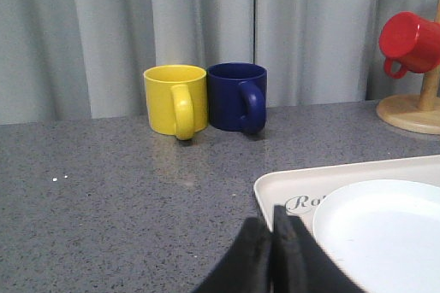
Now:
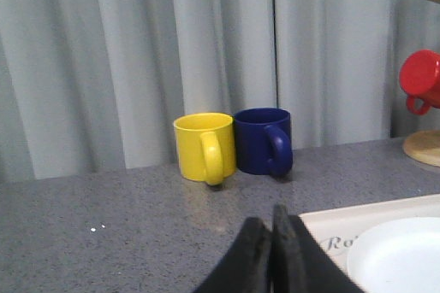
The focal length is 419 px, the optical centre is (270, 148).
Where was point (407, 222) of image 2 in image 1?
[375, 184]
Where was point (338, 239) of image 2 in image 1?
[306, 198]
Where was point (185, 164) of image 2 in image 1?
[154, 116]
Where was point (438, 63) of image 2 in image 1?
[419, 27]
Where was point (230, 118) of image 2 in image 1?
[204, 71]
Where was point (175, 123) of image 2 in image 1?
[145, 74]
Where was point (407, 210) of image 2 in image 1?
[375, 173]
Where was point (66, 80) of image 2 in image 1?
[27, 20]
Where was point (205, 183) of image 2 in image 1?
[174, 137]
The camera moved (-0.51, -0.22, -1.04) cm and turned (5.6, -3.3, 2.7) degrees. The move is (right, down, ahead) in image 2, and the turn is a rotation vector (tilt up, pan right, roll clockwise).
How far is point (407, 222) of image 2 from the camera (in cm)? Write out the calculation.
In image 1: (375, 184)
Lens distortion: small
Corrected for the turn = (375, 184) rotated by (-5.6, 3.3, -2.7) degrees = (405, 221)
Shift in x = 405 − 407 = -2 px, too small to triangulate
Depth by eye ≈ 45.0 cm
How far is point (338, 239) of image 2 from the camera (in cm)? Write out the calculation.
In image 1: (306, 198)
Lens distortion: small
Corrected for the turn = (306, 198) rotated by (-5.6, 3.3, -2.7) degrees = (335, 238)
Shift in x = 335 − 338 = -3 px, too small to triangulate
Depth by eye ≈ 46.2 cm
